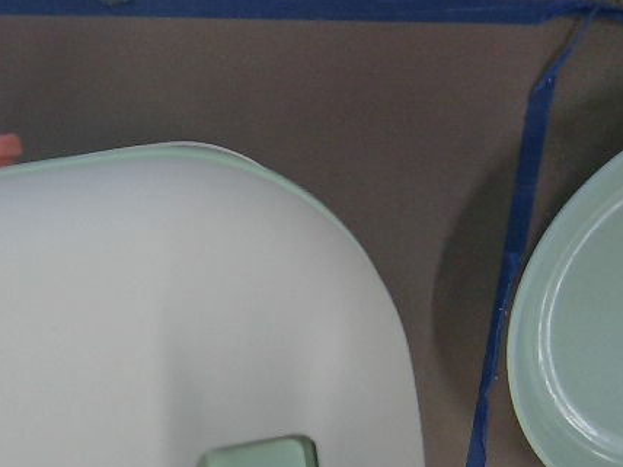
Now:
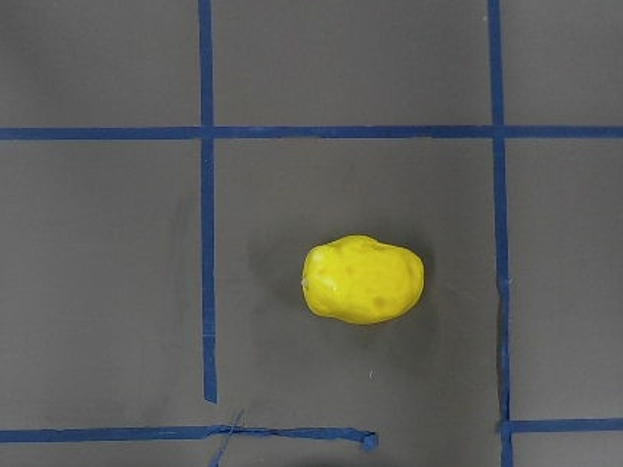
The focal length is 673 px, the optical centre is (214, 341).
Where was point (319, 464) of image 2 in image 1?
out of view
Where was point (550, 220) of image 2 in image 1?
out of view
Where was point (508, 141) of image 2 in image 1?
out of view
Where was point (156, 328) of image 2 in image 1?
out of view
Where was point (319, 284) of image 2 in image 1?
out of view
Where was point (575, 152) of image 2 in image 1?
out of view
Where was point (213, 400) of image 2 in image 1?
out of view
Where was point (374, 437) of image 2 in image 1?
out of view
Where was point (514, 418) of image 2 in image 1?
out of view
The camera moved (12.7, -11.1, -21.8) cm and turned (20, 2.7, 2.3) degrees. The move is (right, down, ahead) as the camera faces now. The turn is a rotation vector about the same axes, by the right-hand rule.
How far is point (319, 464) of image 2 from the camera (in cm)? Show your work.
Same point in image 1: out of view, so can't triangulate
Estimated depth ~ 53.9 cm
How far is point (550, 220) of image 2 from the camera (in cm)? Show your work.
Same point in image 1: out of view, so can't triangulate
Estimated depth ~ 54.9 cm
